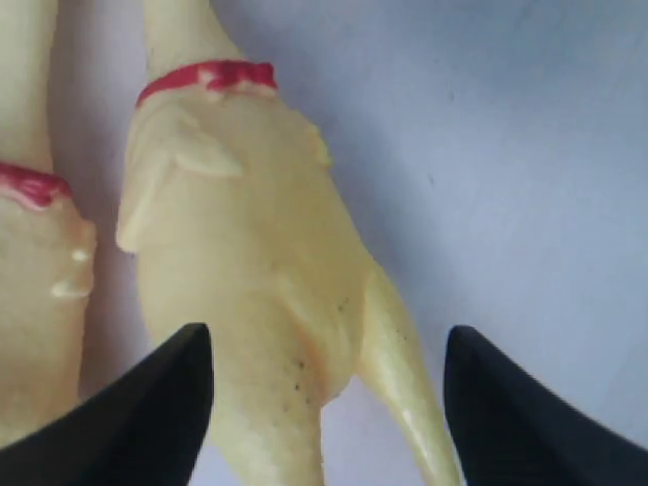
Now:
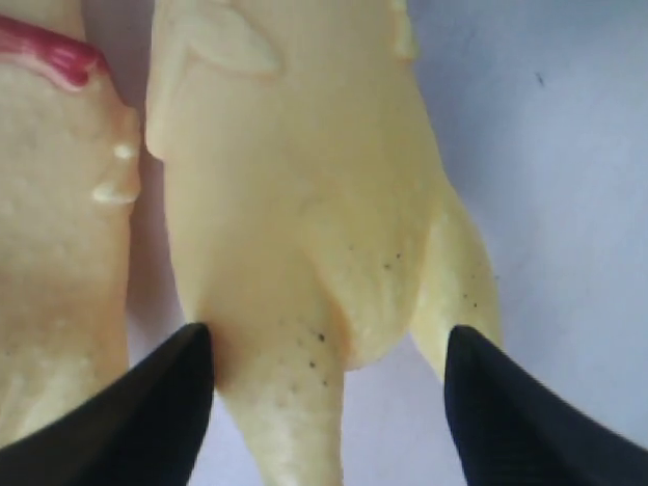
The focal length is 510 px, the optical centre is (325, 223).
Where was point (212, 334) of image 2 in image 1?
moved
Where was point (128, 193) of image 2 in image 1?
[82, 289]
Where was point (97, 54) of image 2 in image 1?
[61, 182]
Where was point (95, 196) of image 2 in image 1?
[53, 292]
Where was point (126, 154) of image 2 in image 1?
[82, 257]
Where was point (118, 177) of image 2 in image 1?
[75, 275]
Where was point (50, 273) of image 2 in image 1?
[12, 356]
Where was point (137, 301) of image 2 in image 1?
[92, 386]
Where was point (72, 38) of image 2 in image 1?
[40, 171]
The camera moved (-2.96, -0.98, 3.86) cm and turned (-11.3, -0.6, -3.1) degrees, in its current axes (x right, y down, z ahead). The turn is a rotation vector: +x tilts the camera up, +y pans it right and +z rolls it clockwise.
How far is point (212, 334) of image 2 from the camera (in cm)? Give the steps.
Same point in image 1: it moved, so can't triangulate
Depth by eye ≈ 11.6 cm
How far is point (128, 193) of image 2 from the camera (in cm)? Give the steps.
Same point in image 1: (82, 289)
Lens distortion: small
Without the rotation = (82, 289) rotated by (11.3, 0.6, 3.1) degrees = (89, 175)
Shift in x = 89 - 128 = -39 px
Pixels from centre = 89 - 325 = -236 px
Depth = (focal length × move right - pixels from centre × move ahead) / shift = (510 × (-2.96) - (-236) × 3.86) / (-39) = (-1509.6 - (-910.96)) / (-39) = -598.64 / (-39) = 15.3 cm
